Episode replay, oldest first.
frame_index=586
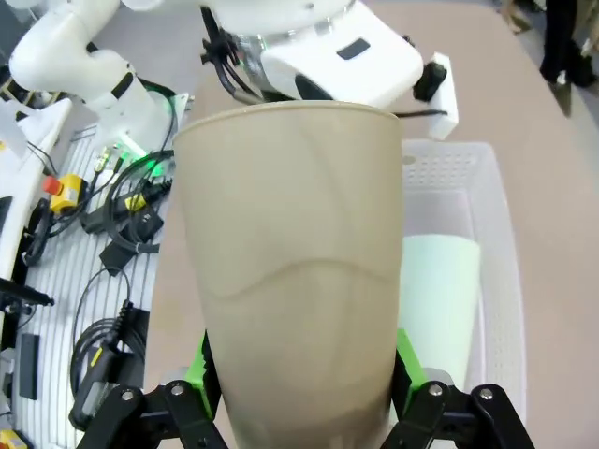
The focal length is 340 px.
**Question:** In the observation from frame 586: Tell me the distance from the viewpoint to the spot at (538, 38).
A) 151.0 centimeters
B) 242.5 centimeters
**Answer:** A

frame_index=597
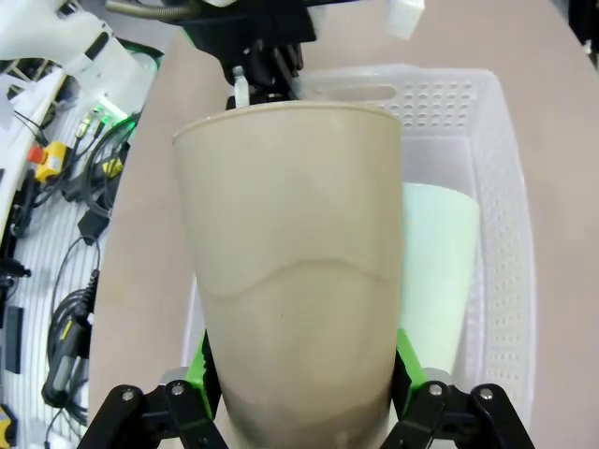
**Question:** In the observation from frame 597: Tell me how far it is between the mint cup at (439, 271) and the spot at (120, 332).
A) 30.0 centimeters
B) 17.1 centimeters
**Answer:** A

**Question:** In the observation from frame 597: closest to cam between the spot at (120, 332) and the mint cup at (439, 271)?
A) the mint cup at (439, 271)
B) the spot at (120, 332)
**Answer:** A

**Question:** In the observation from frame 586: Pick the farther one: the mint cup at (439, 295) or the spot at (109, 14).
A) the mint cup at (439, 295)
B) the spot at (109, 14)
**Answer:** B

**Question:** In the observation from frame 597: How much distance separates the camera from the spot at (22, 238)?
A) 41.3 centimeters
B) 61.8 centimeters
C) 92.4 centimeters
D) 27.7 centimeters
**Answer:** B

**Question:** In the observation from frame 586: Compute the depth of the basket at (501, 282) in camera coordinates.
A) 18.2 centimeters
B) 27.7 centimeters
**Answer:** B

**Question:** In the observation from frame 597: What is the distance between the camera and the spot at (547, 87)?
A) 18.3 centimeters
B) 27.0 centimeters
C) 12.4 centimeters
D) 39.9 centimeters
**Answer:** B

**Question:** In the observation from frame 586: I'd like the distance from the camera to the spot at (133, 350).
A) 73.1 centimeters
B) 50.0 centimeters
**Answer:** B

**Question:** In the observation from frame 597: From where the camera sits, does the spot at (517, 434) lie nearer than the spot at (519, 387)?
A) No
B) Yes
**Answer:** B

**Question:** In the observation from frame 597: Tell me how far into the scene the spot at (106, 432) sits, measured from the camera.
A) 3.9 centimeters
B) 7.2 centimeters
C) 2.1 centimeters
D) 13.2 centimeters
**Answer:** B

